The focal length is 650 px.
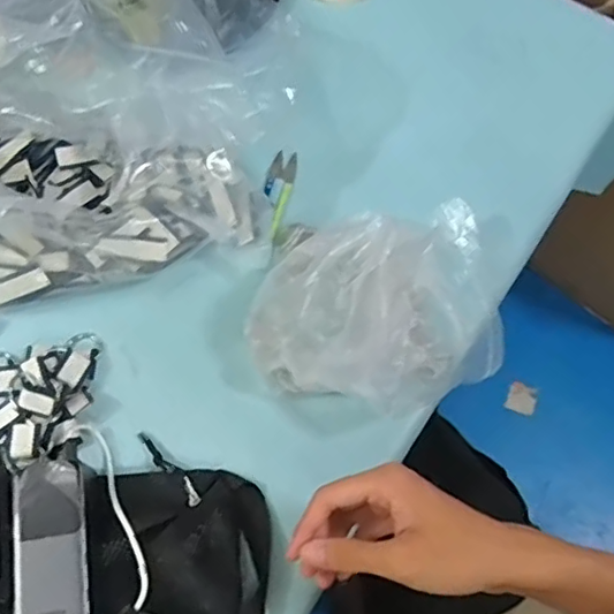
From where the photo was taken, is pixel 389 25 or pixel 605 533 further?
pixel 605 533

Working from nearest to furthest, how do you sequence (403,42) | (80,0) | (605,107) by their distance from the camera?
(80,0) < (403,42) < (605,107)

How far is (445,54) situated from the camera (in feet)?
2.455

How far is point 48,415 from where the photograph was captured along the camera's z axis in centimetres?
55.7

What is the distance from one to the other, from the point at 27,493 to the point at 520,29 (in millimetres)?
710

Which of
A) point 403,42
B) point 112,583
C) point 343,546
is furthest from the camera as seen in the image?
point 403,42

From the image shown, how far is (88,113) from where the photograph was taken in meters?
0.625

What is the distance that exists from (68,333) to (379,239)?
304 millimetres

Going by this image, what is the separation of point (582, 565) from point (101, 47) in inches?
23.04

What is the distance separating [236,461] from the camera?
553 mm

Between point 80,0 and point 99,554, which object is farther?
point 80,0

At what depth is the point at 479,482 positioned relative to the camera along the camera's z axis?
69.9 cm

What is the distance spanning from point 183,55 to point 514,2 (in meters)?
0.409

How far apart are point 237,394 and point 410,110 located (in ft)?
1.266

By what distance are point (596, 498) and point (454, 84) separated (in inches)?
38.13

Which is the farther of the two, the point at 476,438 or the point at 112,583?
the point at 476,438

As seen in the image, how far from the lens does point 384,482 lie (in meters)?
0.420

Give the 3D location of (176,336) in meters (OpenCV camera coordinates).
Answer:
(-0.121, 0.028, 0.600)

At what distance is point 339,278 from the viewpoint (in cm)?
51.3

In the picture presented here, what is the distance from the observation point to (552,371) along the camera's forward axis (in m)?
1.413

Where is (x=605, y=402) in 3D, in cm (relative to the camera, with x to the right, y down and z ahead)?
(63.5, 20.4, 138.8)

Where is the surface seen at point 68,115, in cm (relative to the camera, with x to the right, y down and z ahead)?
(-22.9, -18.4, 62.6)

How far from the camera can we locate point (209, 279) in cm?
63.0
